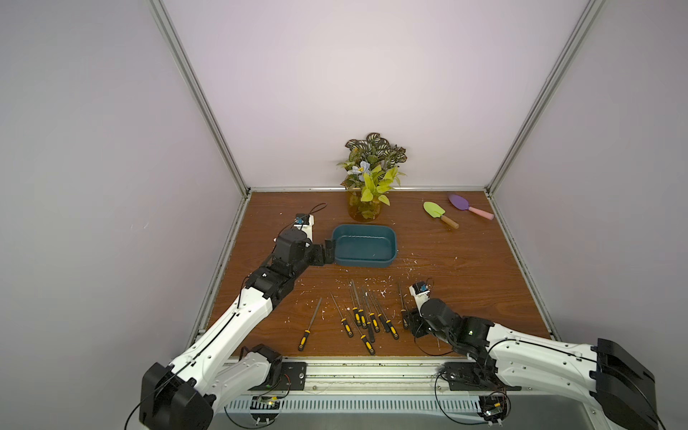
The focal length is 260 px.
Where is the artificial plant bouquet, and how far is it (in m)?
(372, 162), 1.054 m
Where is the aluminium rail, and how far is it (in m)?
(328, 377), 0.769 m
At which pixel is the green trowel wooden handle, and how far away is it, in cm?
(434, 210), 115.8 cm
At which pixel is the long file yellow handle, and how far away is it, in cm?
(301, 347), 79.5 cm
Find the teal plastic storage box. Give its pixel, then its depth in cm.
(366, 246), 105.5 cm
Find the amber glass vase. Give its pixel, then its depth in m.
(360, 211), 1.130 m
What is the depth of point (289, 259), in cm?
58.1
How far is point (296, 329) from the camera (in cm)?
84.3
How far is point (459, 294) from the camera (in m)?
0.961
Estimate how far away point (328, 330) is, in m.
0.840
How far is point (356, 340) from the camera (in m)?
0.816
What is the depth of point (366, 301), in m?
0.895
